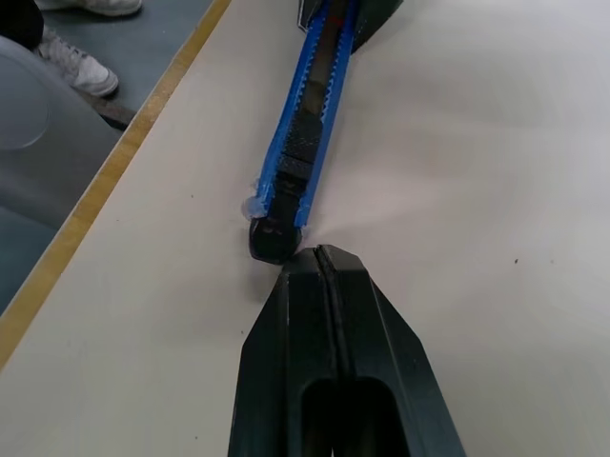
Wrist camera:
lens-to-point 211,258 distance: 101 mm
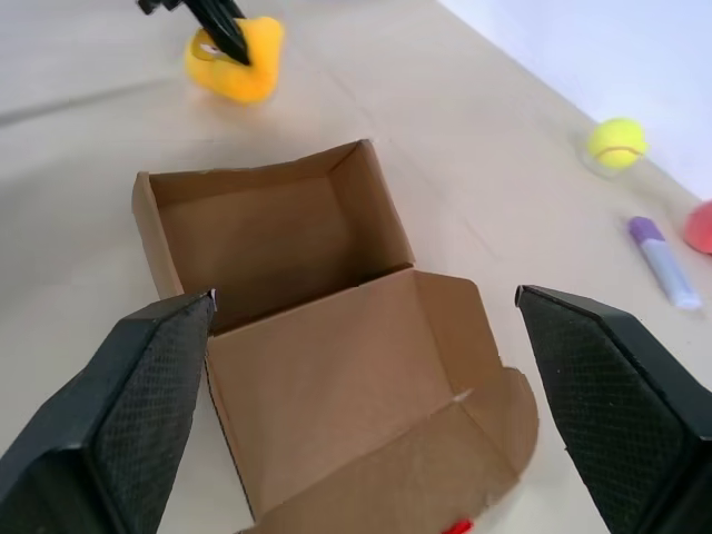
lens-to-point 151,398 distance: 68 mm
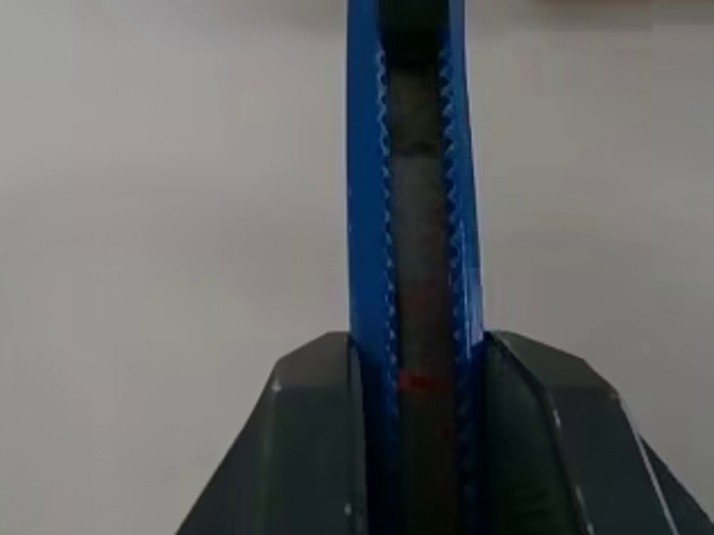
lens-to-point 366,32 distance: 111 mm
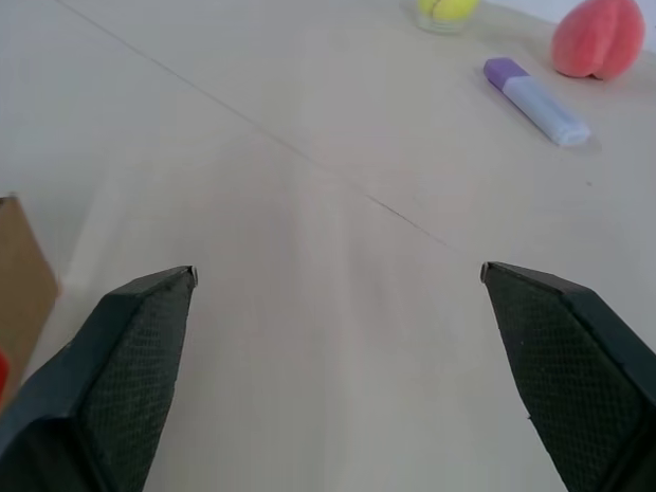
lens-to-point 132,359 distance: 67 mm
